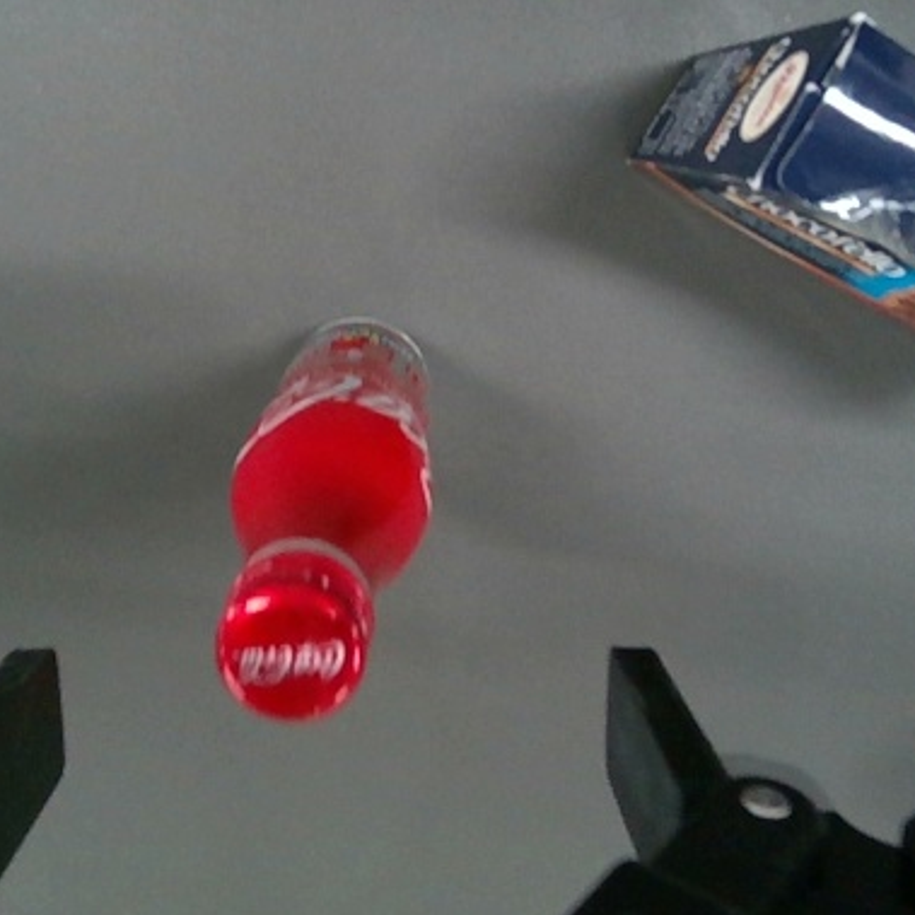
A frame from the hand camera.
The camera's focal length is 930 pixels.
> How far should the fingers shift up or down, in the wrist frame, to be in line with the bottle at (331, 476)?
up by 1.5 cm
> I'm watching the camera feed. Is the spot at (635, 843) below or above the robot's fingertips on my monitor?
below
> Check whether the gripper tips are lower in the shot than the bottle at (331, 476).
yes
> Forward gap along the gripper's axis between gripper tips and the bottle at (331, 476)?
6.3 cm
